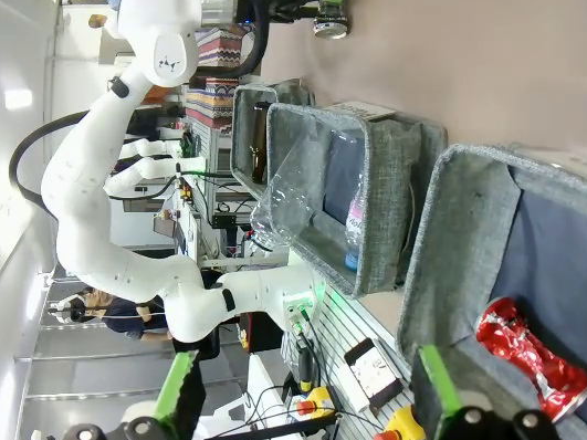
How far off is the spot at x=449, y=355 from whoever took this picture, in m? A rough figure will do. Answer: That's 0.39 m.
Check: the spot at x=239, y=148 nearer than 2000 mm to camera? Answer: Yes.
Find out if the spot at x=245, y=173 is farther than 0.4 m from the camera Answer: Yes.
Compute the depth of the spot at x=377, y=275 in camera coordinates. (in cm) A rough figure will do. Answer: Around 46 cm.
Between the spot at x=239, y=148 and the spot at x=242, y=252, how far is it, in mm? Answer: Somewhere around 1826 mm.
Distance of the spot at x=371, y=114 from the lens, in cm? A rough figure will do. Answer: It's roughly 51 cm from the lens.
